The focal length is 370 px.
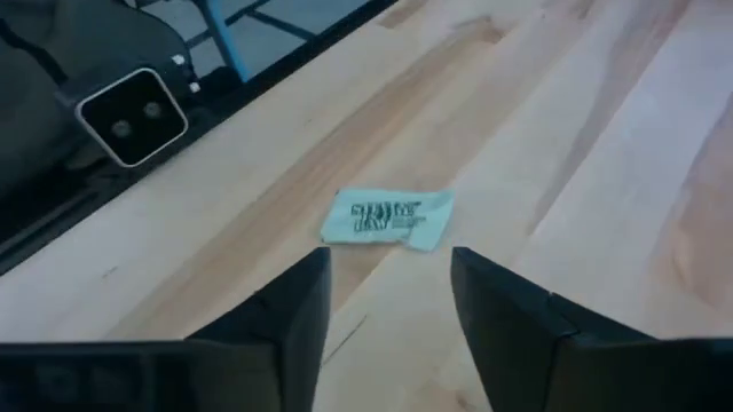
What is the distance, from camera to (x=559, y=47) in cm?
25.4

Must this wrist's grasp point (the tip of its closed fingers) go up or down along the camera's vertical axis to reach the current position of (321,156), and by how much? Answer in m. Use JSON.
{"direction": "up", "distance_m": 0.045}

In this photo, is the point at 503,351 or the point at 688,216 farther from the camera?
the point at 688,216

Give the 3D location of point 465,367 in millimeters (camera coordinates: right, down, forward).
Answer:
(38, 62, 140)

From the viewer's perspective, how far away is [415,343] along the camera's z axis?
147 millimetres

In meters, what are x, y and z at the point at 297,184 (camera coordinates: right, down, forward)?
(-0.035, -0.010, 0.199)

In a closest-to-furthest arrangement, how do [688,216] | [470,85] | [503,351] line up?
[503,351], [688,216], [470,85]

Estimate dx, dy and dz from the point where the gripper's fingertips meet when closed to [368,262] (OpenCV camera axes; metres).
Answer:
(-0.008, 0.008, 0.060)

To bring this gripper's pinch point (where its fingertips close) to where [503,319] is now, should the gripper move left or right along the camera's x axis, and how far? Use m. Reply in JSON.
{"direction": "right", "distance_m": 0.019}

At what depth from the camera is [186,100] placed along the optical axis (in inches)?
8.57

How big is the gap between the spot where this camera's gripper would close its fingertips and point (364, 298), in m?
0.056

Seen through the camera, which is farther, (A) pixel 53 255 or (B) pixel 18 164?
(B) pixel 18 164

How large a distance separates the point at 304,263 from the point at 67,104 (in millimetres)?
159

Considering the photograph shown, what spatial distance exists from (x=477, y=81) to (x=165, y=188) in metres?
0.198

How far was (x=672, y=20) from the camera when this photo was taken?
263 millimetres

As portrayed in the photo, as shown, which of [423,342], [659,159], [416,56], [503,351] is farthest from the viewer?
[416,56]

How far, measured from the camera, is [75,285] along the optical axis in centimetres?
17.4

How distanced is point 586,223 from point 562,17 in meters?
0.185

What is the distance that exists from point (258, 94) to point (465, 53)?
14.4cm

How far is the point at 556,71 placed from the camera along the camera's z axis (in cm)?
23.9

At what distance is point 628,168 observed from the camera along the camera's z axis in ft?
0.620

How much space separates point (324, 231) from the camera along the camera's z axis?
178mm

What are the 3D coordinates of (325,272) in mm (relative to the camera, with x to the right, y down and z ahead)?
(-9, 17, 91)

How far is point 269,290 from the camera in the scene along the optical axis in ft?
0.253

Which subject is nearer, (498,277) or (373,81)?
(498,277)

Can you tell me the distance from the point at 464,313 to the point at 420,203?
8.4 cm
